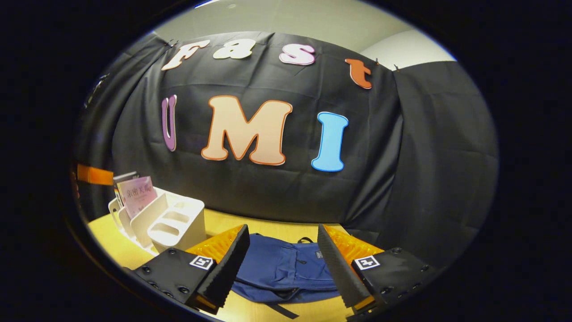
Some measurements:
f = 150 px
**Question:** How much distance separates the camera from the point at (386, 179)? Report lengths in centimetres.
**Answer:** About 67.0 cm.

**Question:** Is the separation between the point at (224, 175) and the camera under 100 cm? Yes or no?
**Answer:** Yes.

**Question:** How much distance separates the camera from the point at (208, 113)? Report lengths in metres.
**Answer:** About 0.490 m.

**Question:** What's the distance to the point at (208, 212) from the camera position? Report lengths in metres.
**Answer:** About 0.582 m.

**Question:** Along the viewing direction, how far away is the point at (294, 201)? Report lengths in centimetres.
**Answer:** About 61.1 cm.

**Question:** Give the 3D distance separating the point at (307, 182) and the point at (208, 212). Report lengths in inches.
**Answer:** About 19.7 in.

